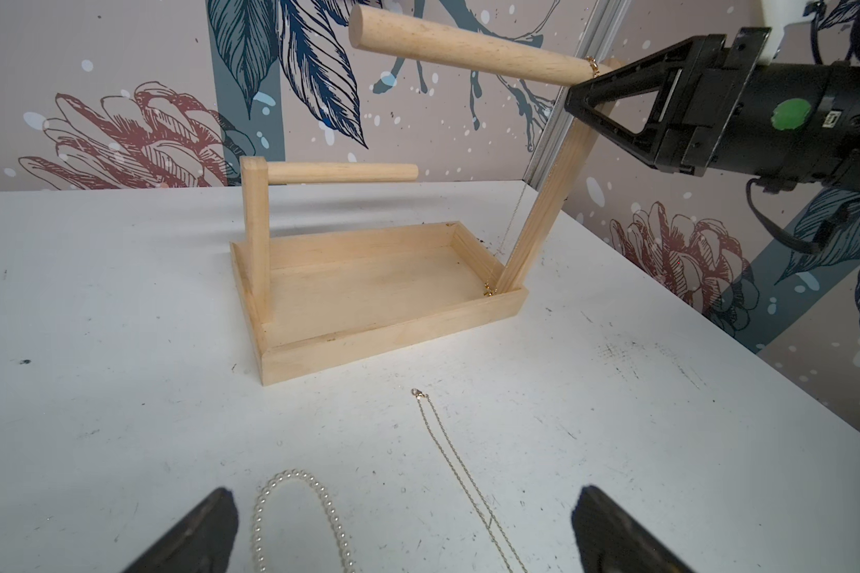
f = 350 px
gripper centering move for the green sticker: 0.214 m right, 0.089 m up
the post seen at <251, 165> above/below tool axis (wrist cam): 0.059 m up
the post seen at <251, 165> left-right offset from the jaws: 0.105 m left
the pale wooden jewelry display stand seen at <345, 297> from gripper fingertips: 0.309 m
